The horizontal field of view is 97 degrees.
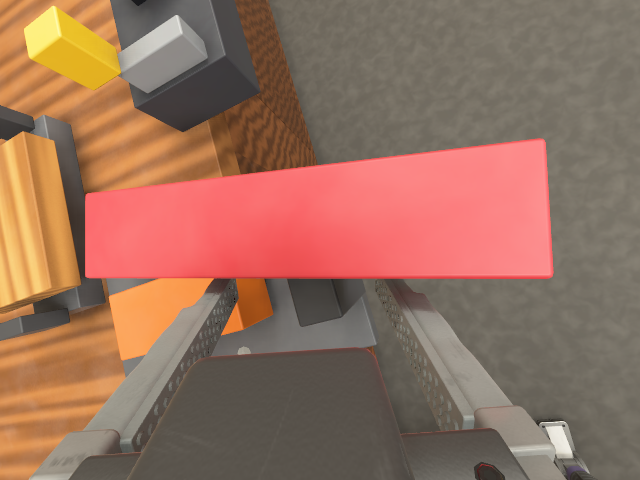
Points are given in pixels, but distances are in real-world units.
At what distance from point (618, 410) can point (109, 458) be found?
1423 millimetres

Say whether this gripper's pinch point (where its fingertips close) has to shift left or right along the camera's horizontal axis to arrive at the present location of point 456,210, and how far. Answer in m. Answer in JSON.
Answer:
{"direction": "right", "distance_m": 0.056}

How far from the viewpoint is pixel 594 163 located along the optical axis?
0.95 metres

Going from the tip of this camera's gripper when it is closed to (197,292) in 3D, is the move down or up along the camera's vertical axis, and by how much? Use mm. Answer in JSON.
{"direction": "down", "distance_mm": 21}

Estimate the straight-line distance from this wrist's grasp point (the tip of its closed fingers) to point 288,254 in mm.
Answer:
52

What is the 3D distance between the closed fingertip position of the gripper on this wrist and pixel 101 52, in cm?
27.4

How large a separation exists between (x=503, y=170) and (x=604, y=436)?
1375 millimetres

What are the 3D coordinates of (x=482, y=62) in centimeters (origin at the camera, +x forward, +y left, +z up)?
(106.4, -61.0, 66.7)

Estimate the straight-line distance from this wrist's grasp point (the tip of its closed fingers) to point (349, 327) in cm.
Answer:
12.9

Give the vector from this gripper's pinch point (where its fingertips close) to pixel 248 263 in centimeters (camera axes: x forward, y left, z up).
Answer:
(-4.3, 2.3, 1.4)

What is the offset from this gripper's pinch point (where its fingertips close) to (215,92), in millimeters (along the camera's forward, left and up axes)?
(149, 109, 189)

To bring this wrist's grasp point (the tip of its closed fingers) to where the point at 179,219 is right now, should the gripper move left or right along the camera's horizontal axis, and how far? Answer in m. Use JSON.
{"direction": "left", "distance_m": 0.059}

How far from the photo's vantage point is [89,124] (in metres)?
0.42

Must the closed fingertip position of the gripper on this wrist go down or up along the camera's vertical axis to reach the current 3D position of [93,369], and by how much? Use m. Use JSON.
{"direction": "down", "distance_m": 0.161}

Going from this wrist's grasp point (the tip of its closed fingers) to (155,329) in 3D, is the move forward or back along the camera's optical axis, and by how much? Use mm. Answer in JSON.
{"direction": "forward", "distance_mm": 93}

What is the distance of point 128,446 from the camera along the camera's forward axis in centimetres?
6.9

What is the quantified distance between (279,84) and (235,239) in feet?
3.45

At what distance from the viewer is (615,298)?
3.048 ft

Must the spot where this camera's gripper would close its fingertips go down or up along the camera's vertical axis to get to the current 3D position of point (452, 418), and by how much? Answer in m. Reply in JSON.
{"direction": "down", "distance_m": 0.023}

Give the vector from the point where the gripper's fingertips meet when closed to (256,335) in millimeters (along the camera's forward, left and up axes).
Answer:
(137, 60, -78)
